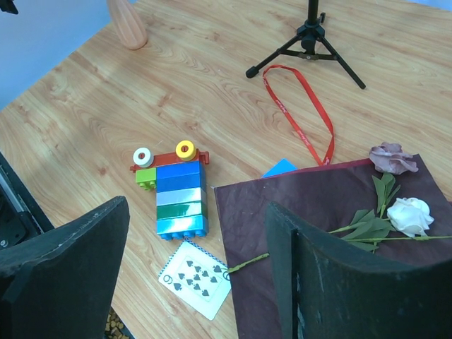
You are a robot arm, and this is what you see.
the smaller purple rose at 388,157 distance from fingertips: 32 cm.
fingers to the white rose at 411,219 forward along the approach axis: 9 cm.
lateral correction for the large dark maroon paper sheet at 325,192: Right.
